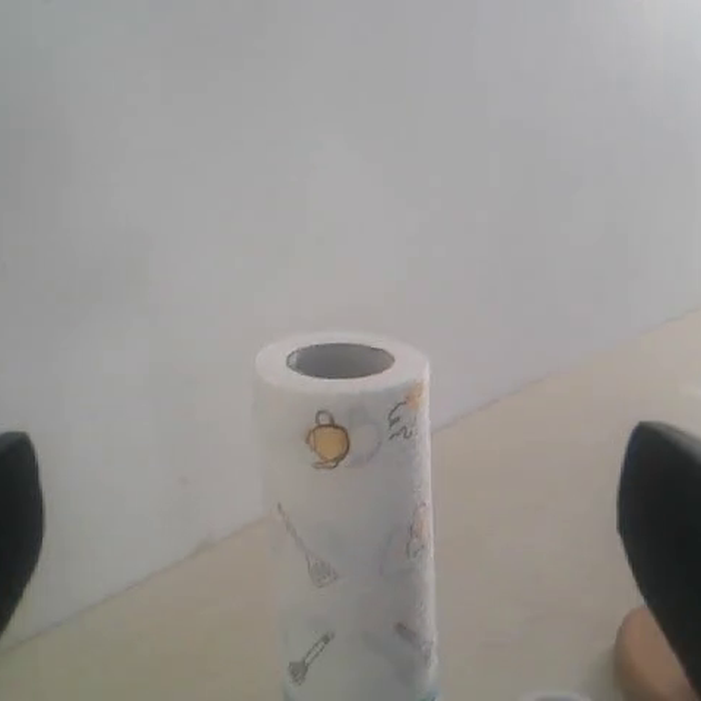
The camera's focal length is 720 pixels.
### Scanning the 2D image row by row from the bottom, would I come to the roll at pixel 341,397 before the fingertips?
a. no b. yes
a

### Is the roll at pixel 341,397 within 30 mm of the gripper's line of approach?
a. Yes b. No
b

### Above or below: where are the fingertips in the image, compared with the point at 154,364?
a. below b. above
a

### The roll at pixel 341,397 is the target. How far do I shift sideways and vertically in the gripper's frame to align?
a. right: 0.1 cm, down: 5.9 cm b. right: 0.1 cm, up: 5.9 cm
a

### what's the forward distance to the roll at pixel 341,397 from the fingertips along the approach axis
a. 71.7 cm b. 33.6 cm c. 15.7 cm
c

